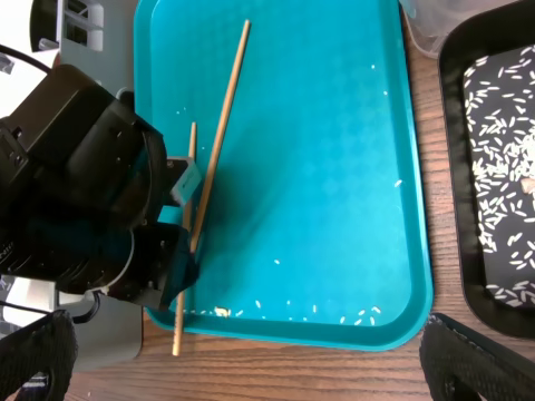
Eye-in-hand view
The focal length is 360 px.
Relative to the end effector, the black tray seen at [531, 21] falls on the right.
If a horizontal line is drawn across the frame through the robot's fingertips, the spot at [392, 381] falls below it.
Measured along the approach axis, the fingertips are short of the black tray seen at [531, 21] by 17 cm.
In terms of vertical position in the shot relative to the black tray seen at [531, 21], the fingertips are further down.
